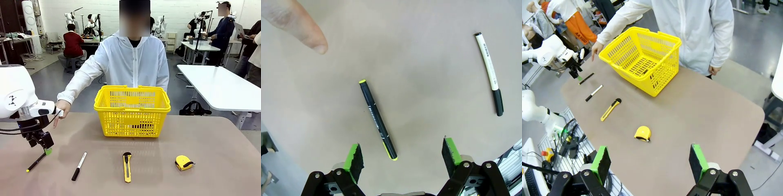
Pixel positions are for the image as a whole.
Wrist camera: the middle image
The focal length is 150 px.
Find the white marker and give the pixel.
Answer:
(489,73)

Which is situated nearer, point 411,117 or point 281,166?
point 411,117

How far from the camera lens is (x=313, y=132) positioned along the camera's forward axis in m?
0.217

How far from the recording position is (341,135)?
0.217 metres

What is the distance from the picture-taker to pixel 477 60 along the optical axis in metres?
0.179

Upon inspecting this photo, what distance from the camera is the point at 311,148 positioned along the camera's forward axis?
22.9 centimetres

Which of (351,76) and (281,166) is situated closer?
(351,76)

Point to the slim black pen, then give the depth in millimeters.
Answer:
[378,119], 198 millimeters

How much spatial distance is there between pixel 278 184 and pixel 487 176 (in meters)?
2.742

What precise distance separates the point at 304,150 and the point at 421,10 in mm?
295

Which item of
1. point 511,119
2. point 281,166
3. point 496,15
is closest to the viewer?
point 496,15

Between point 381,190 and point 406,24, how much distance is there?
296 mm

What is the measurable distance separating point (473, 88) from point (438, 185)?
0.669ft

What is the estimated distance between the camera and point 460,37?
170mm

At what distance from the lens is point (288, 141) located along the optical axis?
0.743ft

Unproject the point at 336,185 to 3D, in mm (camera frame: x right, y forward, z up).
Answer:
(-39, 90, -62)

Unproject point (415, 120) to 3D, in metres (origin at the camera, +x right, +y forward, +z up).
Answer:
(0.035, 0.208, -0.029)

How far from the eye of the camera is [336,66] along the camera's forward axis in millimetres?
183

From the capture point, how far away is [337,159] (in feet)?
0.771
